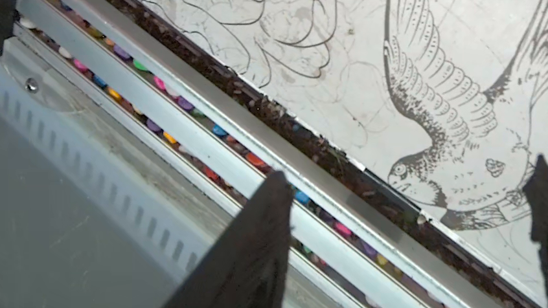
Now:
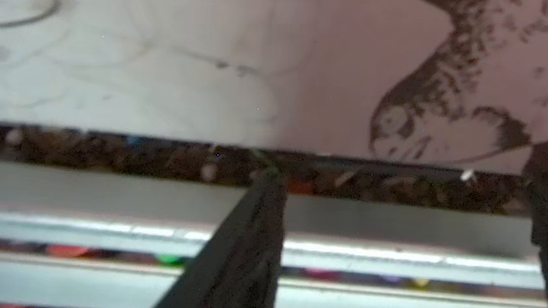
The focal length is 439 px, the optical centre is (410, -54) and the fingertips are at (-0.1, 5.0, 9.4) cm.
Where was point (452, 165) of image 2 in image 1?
[414, 201]
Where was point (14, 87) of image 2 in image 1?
[287, 92]
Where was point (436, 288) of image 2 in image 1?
[386, 269]
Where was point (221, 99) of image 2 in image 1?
[347, 130]
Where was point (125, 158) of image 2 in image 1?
[288, 133]
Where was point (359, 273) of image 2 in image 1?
[360, 238]
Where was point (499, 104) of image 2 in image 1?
[439, 183]
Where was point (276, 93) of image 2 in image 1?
[366, 138]
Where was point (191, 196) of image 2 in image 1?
[309, 164]
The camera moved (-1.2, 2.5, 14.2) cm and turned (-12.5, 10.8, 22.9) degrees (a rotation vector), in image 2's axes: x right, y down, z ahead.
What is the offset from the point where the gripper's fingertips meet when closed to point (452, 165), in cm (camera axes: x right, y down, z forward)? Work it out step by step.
Same point in image 1: (414, 201)
Lens distortion: small, but non-square pixels can throw off triangulation
Depth ≈ 8.5 cm
Right of the camera ≈ 0.8 cm
Down from the camera ≈ 4.0 cm
Offset = (right, down, depth) - fingertips = (0.8, 4.0, 8.5) - (-0.1, 5.0, 9.4) = (0.9, -1.0, -0.9) cm
Between the fingers? maybe
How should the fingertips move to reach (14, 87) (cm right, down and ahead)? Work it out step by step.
Same point in image 1: (287, 92)
Lens distortion: small
Without the rotation = (287, 92) rotated by (12.5, -10.8, -22.9) degrees = (254, 51)
Shift in x = 254 - 14 = 240 px
Pixels from centre = 254 - 410 = -156 px
Depth = (focal length · move right - pixels from centre · move ahead) / shift = (439 · (-1.2) - (-156) · 14.2) / 240 = (-526.8 - (-2215.2)) / 240 = 1688.4 / 240 = 7.0 cm
Right of the camera ≈ -6.4 cm
Down from the camera ≈ 2.1 cm
Offset = (right, down, depth) - fingertips = (-6.4, 2.1, 7.0) - (-0.1, 5.0, 9.4) = (-6.3, -2.9, -2.4) cm
Between the fingers? no
